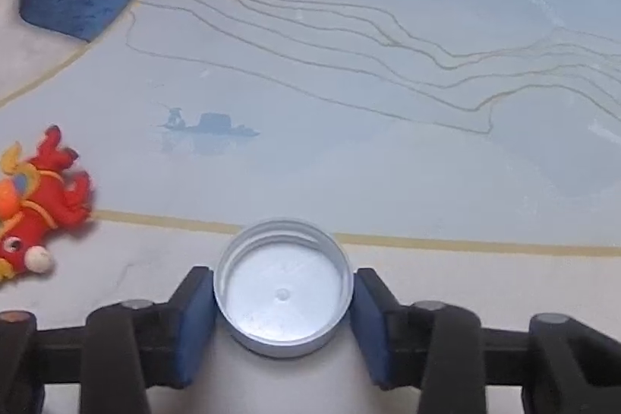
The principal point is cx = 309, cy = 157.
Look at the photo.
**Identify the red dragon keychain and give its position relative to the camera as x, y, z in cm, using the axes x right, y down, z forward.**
(-8.4, 1.8, 17.7)

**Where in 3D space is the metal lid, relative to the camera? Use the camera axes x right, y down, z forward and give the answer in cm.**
(-0.1, 3.5, 14.9)

